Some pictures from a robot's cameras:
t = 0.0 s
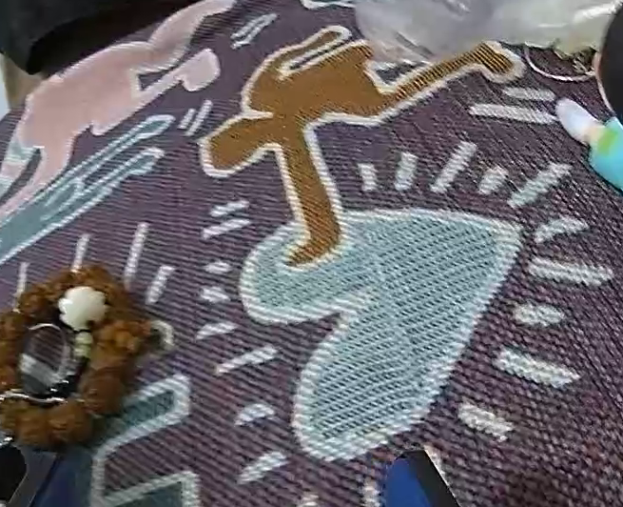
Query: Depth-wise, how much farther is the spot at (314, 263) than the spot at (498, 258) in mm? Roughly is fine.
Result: 34mm
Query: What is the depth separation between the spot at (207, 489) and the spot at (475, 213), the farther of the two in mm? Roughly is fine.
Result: 33mm
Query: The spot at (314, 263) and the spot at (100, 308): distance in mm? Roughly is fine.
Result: 91mm
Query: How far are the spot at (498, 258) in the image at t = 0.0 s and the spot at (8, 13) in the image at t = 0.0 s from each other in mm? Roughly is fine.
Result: 621mm
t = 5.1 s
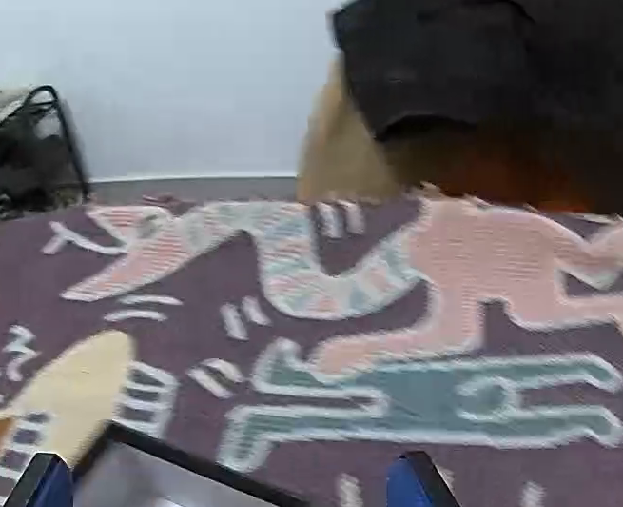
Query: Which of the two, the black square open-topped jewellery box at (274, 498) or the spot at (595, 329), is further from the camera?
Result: the spot at (595, 329)
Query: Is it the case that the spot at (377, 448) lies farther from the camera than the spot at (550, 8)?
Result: no
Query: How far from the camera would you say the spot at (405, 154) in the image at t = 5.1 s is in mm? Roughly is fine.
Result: 574mm
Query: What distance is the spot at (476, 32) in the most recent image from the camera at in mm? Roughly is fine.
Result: 540mm
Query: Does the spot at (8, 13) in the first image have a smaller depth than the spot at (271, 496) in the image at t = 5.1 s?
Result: no
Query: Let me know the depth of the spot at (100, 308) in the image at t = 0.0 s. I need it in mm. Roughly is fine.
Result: 234mm
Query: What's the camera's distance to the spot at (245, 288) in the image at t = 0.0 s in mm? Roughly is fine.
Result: 245mm
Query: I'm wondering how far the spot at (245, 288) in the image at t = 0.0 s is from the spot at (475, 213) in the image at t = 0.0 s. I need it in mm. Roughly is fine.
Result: 99mm
